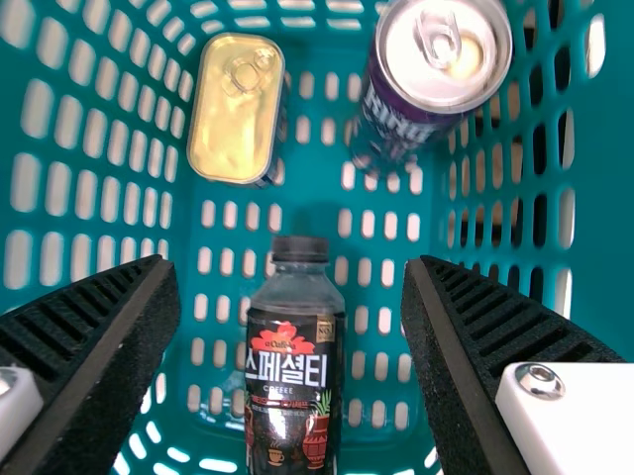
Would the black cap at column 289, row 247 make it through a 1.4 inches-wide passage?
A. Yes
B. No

A. Yes

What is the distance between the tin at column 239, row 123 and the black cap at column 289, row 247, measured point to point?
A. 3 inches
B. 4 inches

B. 4 inches

